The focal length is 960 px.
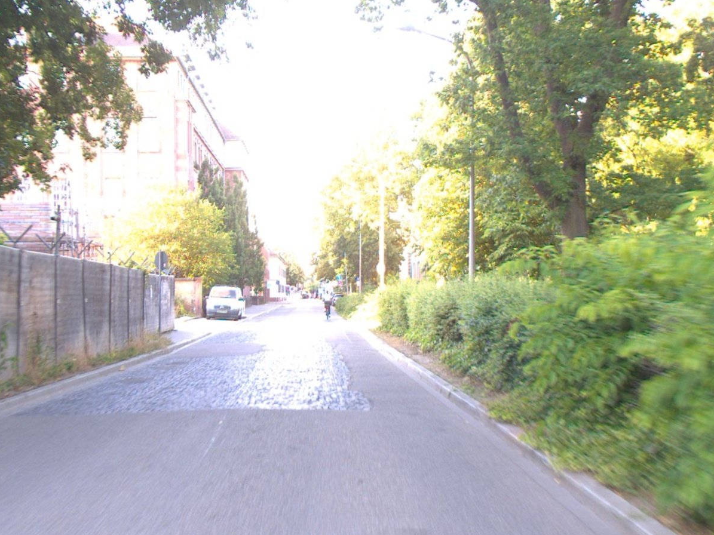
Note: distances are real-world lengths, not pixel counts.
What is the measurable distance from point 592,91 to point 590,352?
15077 mm

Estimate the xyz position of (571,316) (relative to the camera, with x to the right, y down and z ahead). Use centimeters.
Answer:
(208, 45, 939)

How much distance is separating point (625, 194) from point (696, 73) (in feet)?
23.2

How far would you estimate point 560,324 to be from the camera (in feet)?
32.4

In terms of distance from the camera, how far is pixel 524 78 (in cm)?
2479

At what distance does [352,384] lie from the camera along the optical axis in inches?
695

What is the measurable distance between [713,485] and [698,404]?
2.15ft

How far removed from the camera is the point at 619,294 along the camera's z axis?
8.88m

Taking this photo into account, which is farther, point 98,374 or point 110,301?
point 110,301

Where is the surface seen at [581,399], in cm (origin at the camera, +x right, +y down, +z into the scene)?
(213, 119, 915)

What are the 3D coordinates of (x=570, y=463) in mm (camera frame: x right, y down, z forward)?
(1787, 1563, 8073)

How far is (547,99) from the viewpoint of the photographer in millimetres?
27107

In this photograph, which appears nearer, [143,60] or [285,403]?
[285,403]

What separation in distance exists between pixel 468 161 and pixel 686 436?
2090 centimetres

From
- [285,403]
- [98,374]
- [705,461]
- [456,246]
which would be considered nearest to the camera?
[705,461]

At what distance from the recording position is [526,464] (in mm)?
9065

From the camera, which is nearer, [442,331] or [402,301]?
[442,331]

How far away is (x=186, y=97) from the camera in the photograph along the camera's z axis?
75598mm

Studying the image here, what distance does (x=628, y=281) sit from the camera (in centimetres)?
831

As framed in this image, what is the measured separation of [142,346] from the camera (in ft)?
86.0

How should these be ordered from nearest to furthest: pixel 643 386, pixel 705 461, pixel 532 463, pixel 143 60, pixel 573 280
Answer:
pixel 705 461 → pixel 643 386 → pixel 532 463 → pixel 573 280 → pixel 143 60

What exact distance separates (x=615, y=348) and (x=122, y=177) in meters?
65.3

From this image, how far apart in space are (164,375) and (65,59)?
23.5 ft
